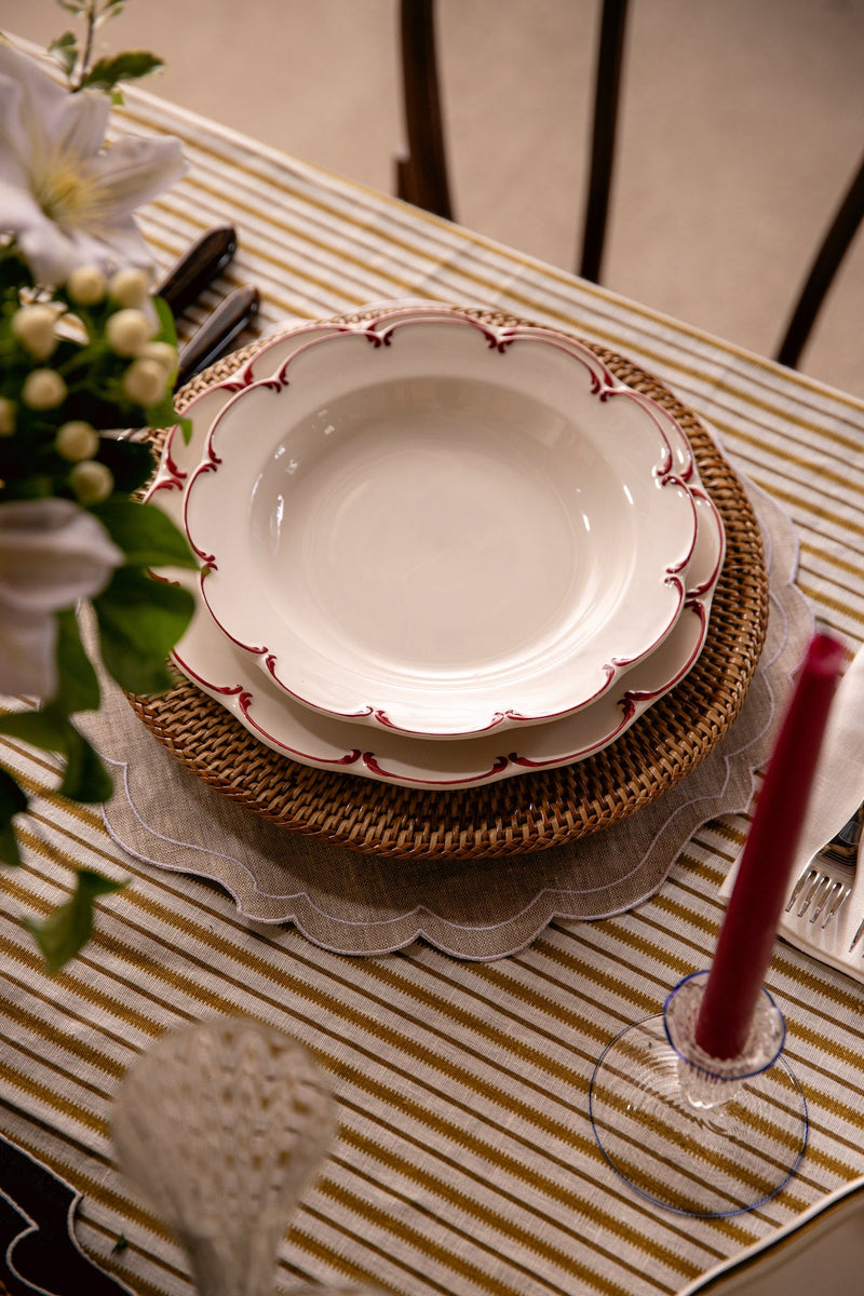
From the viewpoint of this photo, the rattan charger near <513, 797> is 82.9 centimetres away.
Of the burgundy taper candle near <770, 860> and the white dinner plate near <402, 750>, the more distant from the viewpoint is the white dinner plate.
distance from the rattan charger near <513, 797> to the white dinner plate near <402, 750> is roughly 5.7 centimetres
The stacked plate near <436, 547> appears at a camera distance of 90.6 centimetres.
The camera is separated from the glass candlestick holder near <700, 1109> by 81.4 centimetres.
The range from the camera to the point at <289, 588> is 88.6 centimetres.
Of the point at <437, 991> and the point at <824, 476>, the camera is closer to the point at <437, 991>.
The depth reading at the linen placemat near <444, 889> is 86.6 centimetres.
